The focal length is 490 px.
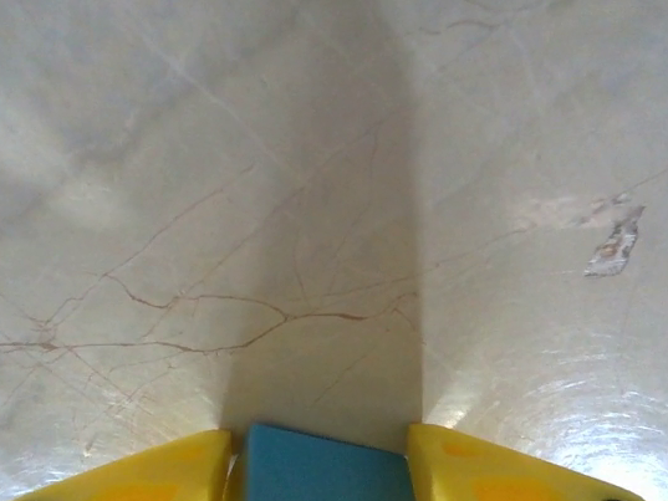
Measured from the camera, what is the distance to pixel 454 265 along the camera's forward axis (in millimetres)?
72

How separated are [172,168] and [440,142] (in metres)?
0.035

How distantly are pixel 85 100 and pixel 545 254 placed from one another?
0.212 ft

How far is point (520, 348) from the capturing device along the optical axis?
80mm

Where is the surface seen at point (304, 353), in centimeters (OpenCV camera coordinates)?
(-0.5, 1.7, 8.0)

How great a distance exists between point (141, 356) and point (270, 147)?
0.140ft

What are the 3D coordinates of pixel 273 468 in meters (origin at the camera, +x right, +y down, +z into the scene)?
(-0.010, 0.037, 0.080)

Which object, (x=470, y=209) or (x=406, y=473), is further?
(x=406, y=473)

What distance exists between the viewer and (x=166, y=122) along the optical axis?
0.060 meters

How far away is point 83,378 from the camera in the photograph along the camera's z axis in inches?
3.22

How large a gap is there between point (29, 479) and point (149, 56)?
0.091 m

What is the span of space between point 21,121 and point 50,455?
0.068 meters

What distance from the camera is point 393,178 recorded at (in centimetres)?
6.5

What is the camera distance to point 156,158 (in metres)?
0.062

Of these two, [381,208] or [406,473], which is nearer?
[381,208]

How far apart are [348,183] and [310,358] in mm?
31

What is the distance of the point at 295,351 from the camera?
7.9 cm

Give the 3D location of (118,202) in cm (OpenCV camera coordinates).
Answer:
(-2.9, -0.7, 6.5)

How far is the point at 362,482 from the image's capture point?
0.084 m

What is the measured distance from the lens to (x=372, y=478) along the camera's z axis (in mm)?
85
